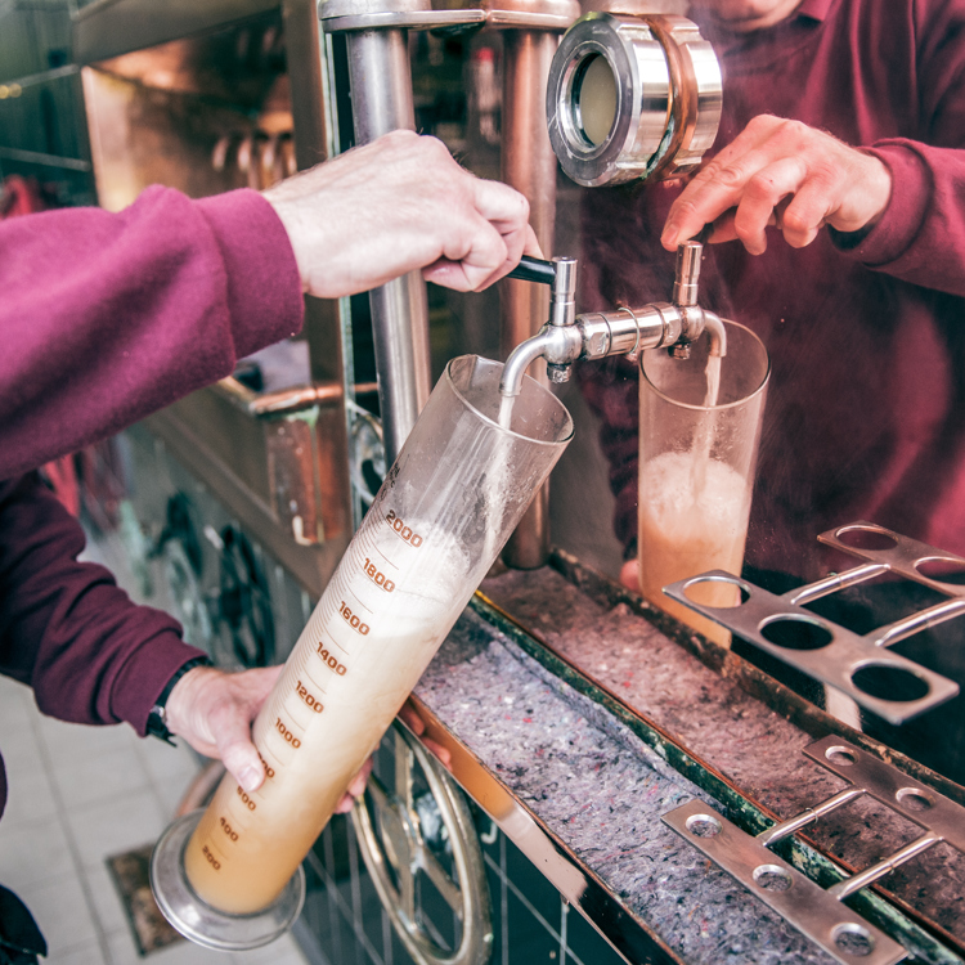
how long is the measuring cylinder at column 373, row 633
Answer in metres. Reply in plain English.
0.401 m or so.

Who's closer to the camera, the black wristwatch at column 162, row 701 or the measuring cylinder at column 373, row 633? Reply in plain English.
The measuring cylinder is nearer the lens.

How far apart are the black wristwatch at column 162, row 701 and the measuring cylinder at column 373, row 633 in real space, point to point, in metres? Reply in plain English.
Approximately 0.351 m.

